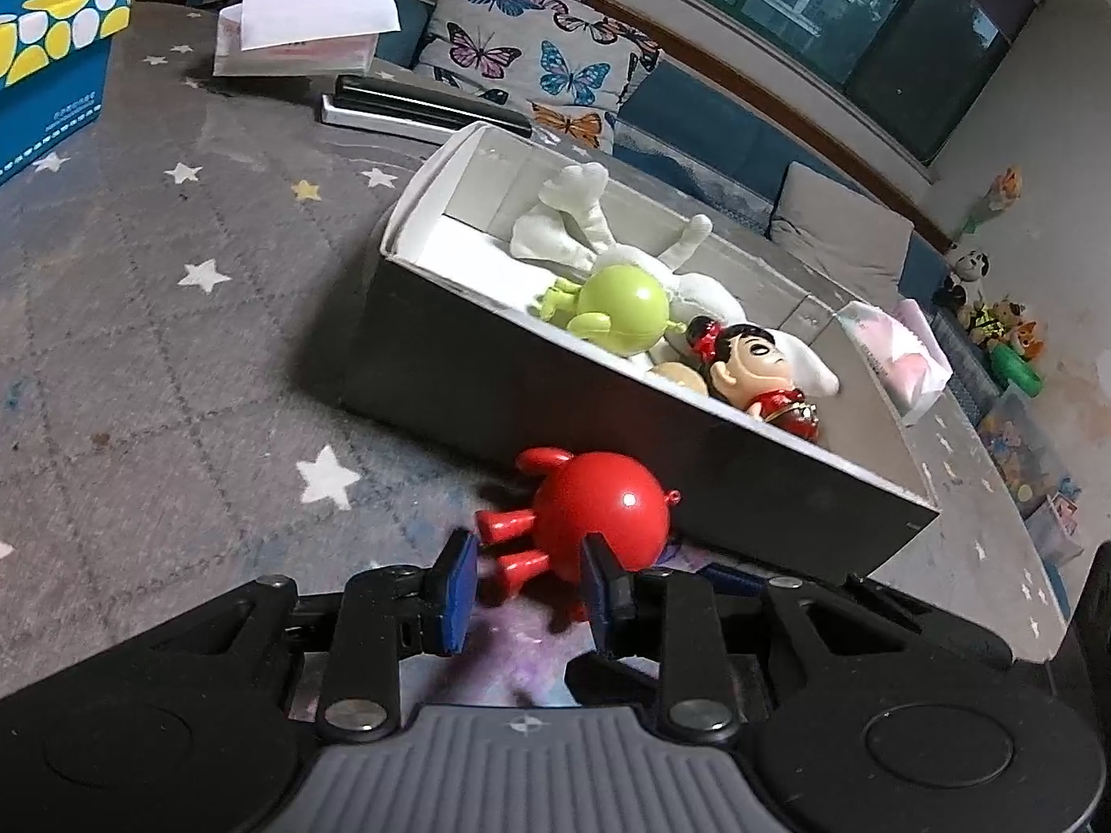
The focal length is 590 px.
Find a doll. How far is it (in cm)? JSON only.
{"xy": [747, 373], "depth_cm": 30.0}
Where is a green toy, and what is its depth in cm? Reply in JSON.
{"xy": [619, 312], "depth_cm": 29.1}
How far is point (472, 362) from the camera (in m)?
0.201
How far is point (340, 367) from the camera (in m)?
0.241
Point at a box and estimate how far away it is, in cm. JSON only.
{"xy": [451, 358], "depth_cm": 20.1}
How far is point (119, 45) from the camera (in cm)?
36.1
